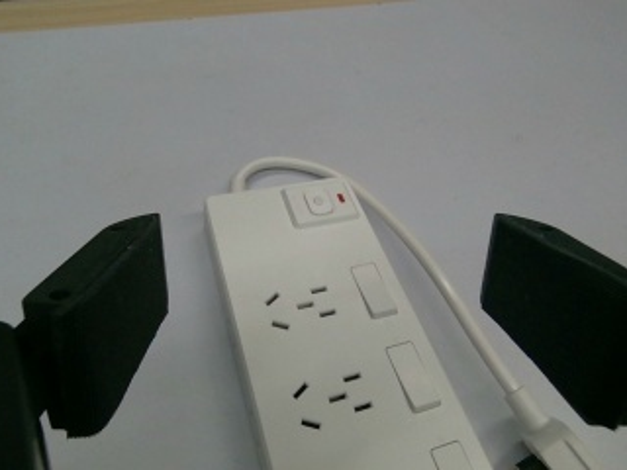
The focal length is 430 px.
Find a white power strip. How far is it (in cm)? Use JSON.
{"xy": [353, 406], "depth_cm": 17.5}
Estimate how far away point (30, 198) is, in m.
0.25
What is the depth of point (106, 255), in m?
0.08
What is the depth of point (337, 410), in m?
0.17
